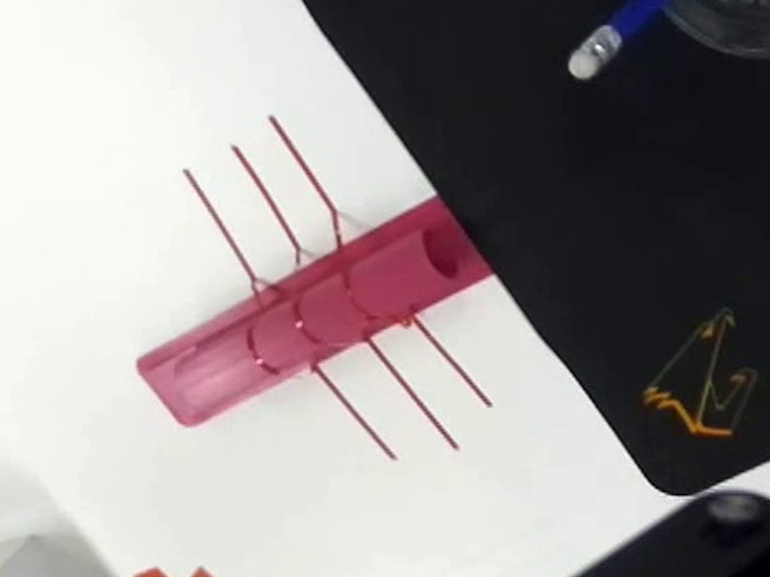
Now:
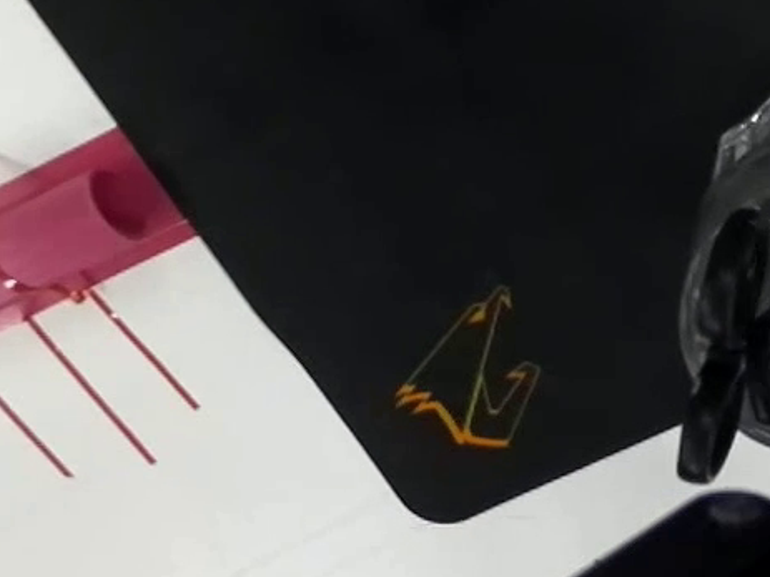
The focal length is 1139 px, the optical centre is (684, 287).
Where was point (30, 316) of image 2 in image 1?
[369, 338]
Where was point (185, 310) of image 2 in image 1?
[485, 332]
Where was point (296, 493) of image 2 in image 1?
[565, 472]
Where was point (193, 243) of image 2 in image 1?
[491, 281]
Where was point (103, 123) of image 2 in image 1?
[427, 193]
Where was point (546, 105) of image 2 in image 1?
[761, 167]
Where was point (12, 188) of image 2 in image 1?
[360, 243]
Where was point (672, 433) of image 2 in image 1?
out of view
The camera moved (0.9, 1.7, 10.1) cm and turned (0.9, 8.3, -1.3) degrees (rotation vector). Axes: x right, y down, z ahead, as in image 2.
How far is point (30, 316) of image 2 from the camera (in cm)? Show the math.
Same point in image 1: (369, 338)
Lens distortion: small
Corrected for the turn = (369, 338) rotated by (-0.9, -8.3, 1.3) degrees = (181, 350)
Shift in x = 181 - 30 = 151 px
Pixels from centre = 181 - 684 = -503 px
Depth = (focal length * move right - pixels from centre * move ahead) / shift = (1139 * 0.9 - (-503) * 10.1) / 151 = (1025.1 - (-5080.3)) / 151 = 6105.4 / 151 = 40.4 cm
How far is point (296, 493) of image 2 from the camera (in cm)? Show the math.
Same point in image 1: (565, 472)
Lens distortion: small
Corrected for the turn = (565, 472) rotated by (-0.9, -8.3, 1.3) degrees = (389, 491)
Shift in x = 389 - 296 = 93 px
Pixels from centre = 389 - 684 = -295 px
Depth = (focal length * move right - pixels from centre * move ahead) / shift = (1139 * 0.9 - (-295) * 10.1) / 93 = (1025.1 - (-2979.5)) / 93 = 4004.6 / 93 = 43.1 cm
